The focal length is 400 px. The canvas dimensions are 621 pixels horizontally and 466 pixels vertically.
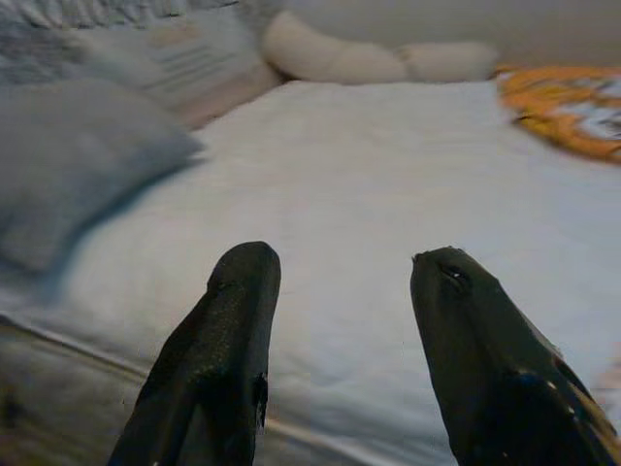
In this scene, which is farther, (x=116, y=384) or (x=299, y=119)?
(x=299, y=119)

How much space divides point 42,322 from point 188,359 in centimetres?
55.0

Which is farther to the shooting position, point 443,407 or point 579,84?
point 579,84

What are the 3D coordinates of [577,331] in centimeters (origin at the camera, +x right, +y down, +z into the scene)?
(25.3, 9.2, 38.2)

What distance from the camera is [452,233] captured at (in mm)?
533

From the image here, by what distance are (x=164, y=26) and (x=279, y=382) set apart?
2.930ft

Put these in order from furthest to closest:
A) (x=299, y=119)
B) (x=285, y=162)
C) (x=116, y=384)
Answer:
(x=299, y=119)
(x=285, y=162)
(x=116, y=384)

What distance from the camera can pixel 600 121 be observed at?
28.96 inches

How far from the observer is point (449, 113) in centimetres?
95.3

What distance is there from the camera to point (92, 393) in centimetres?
50.8

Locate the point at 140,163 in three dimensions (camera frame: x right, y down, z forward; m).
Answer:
(-0.281, -0.116, 0.645)

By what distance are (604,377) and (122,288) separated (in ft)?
1.676

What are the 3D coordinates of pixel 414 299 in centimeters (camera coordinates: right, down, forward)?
(2.5, 1.6, 9.8)

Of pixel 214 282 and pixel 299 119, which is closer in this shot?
pixel 214 282

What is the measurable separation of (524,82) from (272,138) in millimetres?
740

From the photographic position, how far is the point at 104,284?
50.3 centimetres

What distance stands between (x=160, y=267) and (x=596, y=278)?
514mm

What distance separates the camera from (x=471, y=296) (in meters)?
0.074

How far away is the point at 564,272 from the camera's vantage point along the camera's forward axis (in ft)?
1.487

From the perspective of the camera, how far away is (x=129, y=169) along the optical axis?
62.5 centimetres

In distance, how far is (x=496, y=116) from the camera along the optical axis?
90.8 cm

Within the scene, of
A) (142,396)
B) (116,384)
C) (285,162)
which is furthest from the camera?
(285,162)

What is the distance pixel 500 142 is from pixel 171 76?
760 millimetres
